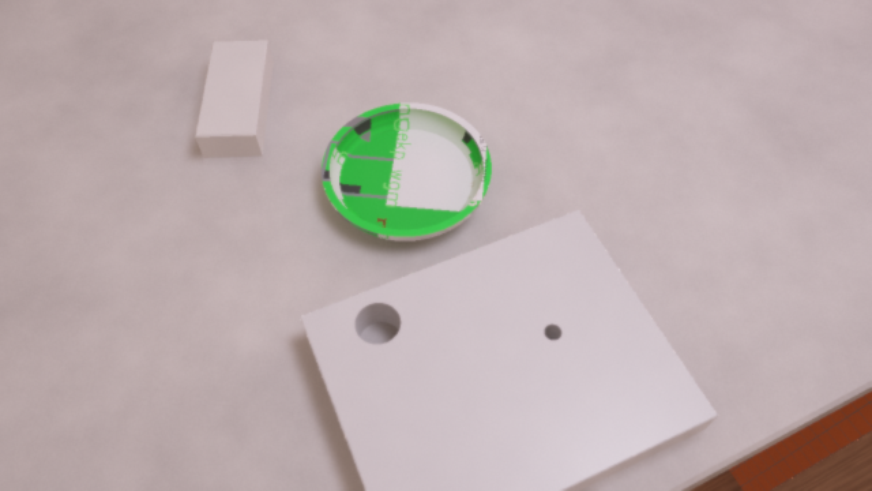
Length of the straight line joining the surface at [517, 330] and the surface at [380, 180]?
Approximately 106 mm

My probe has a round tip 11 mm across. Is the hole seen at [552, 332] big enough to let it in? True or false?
False

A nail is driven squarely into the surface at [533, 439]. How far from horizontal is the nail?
Approximately 90 degrees

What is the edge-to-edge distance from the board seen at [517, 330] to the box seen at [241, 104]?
Approximately 102 mm

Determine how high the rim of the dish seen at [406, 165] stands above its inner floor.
Approximately 10 mm

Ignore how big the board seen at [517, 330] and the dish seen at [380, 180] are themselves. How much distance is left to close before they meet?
Approximately 17 mm

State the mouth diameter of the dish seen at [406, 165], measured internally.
Approximately 73 mm

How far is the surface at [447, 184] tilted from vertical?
Approximately 90 degrees

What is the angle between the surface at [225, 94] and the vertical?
Approximately 90 degrees

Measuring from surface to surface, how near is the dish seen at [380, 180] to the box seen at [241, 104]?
Approximately 34 mm

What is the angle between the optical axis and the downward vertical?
Approximately 32 degrees

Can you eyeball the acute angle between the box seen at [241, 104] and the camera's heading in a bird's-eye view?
Approximately 2 degrees

